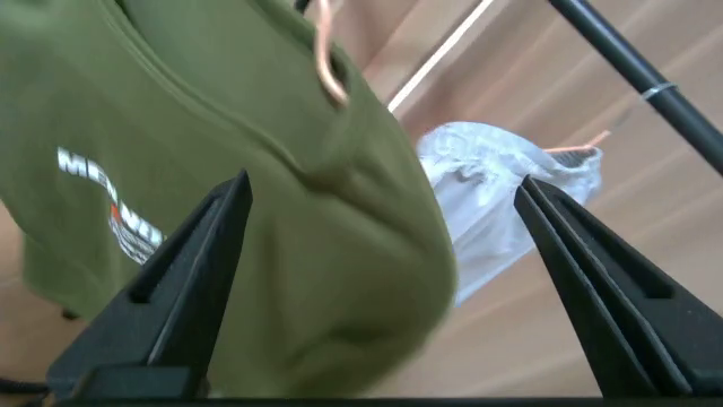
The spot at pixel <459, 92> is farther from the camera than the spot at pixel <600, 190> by 5.0 inches.
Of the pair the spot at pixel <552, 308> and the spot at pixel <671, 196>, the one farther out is the spot at pixel <552, 308>.
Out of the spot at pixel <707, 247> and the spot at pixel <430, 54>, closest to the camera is the spot at pixel <707, 247>.
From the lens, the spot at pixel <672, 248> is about 20.9 inches away.
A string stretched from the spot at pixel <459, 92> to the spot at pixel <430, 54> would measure 3.3 inches.
